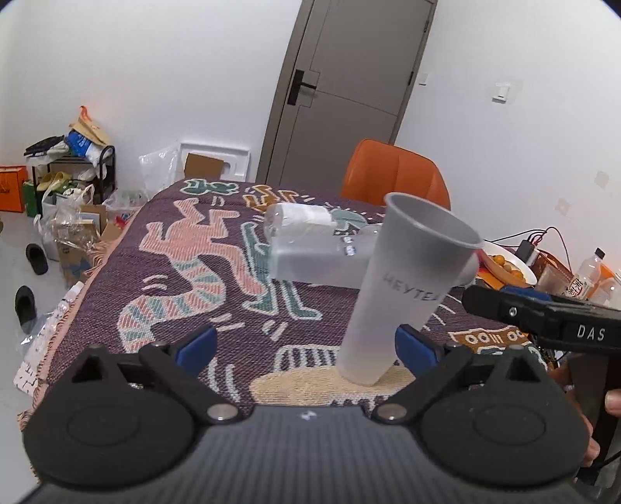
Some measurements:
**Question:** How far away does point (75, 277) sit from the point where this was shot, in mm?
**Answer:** About 1041 millimetres

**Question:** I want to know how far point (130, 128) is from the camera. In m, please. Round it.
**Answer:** About 1.45 metres

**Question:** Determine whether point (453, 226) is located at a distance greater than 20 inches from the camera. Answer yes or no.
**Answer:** No

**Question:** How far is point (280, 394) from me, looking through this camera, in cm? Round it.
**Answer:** About 25 centimetres

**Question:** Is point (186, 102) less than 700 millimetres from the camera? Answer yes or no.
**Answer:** No

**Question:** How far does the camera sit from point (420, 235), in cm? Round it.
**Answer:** About 18 centimetres

